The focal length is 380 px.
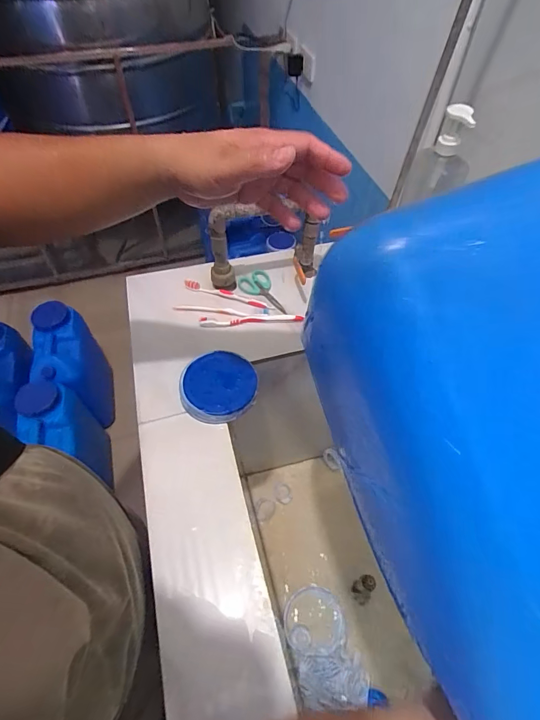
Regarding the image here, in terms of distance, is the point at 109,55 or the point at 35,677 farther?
the point at 109,55

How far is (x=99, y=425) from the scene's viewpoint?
1.442 meters

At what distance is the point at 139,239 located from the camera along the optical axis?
2.066m

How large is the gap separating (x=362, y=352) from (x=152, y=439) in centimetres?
38.9

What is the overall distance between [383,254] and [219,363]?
0.441 metres

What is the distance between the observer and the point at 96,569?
341mm

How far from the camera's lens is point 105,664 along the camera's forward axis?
33.1 centimetres

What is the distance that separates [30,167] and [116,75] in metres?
1.483

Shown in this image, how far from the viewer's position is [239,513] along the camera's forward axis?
496 mm

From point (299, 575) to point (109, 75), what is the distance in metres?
1.810

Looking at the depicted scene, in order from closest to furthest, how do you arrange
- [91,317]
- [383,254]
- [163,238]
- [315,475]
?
1. [383,254]
2. [315,475]
3. [91,317]
4. [163,238]

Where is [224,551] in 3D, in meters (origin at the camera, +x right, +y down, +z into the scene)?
(-0.056, 0.235, 0.471)

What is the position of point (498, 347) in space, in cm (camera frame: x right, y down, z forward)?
(14.7, -0.8, 24.8)

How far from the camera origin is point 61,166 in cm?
35.5

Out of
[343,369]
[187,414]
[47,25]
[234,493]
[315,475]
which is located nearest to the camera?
[343,369]

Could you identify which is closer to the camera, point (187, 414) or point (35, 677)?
point (35, 677)

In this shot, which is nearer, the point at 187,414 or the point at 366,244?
the point at 366,244

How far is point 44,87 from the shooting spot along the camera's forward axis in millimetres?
1518

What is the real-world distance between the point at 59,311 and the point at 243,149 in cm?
124.5

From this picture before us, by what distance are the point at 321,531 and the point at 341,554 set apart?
0.202 feet

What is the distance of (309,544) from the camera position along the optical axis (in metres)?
0.849

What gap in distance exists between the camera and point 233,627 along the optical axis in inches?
16.94

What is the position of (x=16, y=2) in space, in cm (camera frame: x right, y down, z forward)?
(-86.6, -122.1, 130.7)
